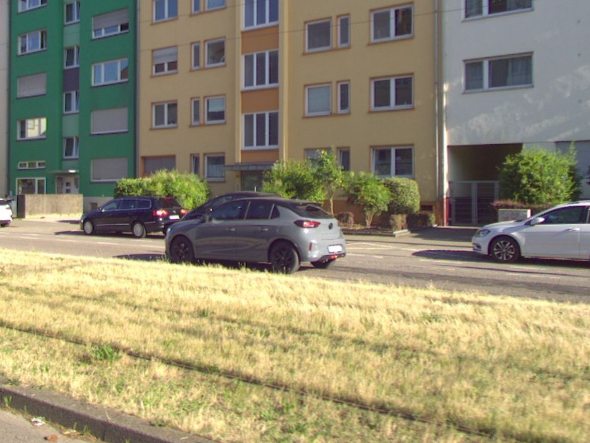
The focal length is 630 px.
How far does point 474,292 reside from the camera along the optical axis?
34.7ft

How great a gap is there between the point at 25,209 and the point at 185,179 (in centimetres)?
967

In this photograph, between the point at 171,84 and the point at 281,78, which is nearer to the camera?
the point at 281,78

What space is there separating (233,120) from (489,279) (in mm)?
20542

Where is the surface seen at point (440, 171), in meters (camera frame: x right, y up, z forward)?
(5.64, 1.96, 26.46)

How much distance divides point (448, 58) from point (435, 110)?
202cm

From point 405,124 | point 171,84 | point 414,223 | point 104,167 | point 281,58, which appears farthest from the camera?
point 104,167

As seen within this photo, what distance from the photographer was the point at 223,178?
111 ft

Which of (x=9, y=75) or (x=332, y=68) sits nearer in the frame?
(x=332, y=68)

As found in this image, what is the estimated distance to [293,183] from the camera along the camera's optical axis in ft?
87.8

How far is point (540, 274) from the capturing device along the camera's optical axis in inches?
545

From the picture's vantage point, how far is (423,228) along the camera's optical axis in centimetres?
2475

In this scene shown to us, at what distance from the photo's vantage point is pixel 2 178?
4040 cm

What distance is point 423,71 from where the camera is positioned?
26.6 m

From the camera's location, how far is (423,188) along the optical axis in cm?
2678

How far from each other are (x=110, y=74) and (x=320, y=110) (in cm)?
1627

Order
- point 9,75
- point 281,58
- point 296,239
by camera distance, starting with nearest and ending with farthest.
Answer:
point 296,239 → point 281,58 → point 9,75

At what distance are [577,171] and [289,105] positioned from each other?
40.5 ft

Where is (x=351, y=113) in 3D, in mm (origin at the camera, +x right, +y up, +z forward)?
(2396, 4571, 28129)

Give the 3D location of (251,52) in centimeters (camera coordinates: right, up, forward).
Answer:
(-207, 793, 3017)

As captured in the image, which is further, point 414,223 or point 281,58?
point 281,58

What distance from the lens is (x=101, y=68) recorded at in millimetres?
35687

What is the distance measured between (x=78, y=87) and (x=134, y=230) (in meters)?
18.2
